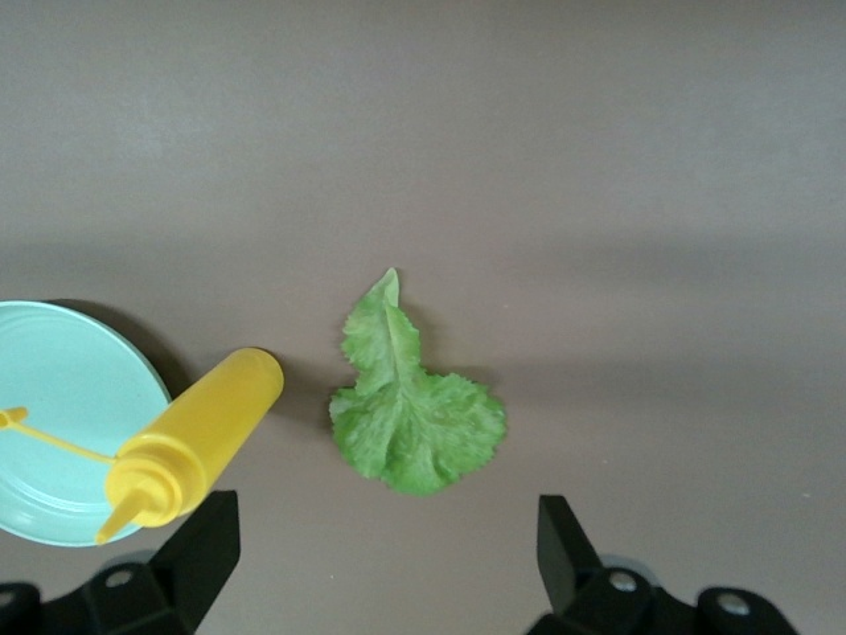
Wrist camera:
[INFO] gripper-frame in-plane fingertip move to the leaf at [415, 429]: Right 0.2 in / down 1.8 in.
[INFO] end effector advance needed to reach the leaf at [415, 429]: 8.3 in.
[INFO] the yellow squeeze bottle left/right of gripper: Left.
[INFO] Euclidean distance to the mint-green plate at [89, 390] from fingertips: 12.8 in.
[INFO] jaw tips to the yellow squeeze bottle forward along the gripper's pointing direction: 2.8 in.
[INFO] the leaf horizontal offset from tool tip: Right 0.2 in.
